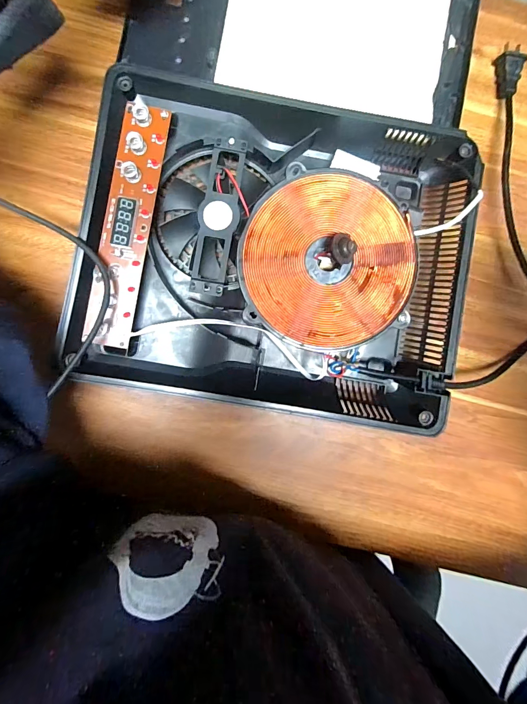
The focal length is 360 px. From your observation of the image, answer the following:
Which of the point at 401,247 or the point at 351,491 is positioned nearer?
the point at 401,247

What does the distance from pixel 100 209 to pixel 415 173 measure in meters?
0.30

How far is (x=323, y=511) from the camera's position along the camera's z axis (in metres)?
0.41

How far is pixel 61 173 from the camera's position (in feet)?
1.04

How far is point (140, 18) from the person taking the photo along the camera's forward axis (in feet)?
0.97

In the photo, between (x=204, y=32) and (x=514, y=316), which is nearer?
(x=204, y=32)

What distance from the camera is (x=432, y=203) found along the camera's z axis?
0.35 m

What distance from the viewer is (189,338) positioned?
13.19 inches

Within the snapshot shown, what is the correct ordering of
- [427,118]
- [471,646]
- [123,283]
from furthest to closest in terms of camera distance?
[471,646], [427,118], [123,283]

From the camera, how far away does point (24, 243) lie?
0.32 metres

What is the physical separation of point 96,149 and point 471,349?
0.41m

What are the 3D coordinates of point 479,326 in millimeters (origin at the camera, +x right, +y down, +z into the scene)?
(222, -32, 389)

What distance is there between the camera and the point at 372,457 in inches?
15.64

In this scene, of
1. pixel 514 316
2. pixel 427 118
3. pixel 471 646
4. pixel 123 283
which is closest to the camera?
pixel 123 283

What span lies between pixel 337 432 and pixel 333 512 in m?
0.09

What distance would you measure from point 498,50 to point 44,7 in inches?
16.99

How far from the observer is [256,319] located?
1.044 feet

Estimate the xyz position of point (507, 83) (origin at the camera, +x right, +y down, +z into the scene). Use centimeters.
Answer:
(25.2, -27.9, 34.5)

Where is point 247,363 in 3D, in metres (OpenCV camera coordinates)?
(-0.017, 0.007, 0.352)

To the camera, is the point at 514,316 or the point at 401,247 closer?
the point at 401,247

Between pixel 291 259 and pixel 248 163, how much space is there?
0.344 feet

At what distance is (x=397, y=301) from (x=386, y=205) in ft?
0.28

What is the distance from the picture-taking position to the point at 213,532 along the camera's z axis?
286 mm
